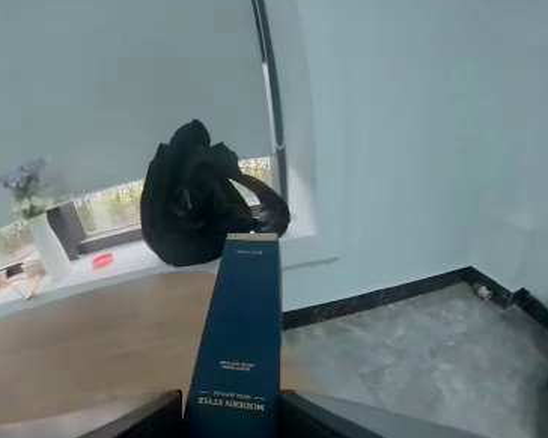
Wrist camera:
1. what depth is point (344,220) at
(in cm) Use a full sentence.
The z-distance from the camera to point (344,220) is 75.1 cm.
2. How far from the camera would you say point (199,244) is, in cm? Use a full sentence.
Measured from the camera, point (199,244) is 56.5 cm away.
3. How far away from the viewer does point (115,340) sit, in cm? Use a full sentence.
Point (115,340) lies at roughly 22.6 cm from the camera.
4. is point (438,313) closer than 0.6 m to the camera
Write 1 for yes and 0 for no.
0
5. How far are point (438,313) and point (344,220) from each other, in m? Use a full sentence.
distance from point (438,313) to point (344,220) is roughly 0.638 m
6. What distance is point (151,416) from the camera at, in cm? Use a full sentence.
The estimated depth of point (151,416) from the camera is 5.7 cm.
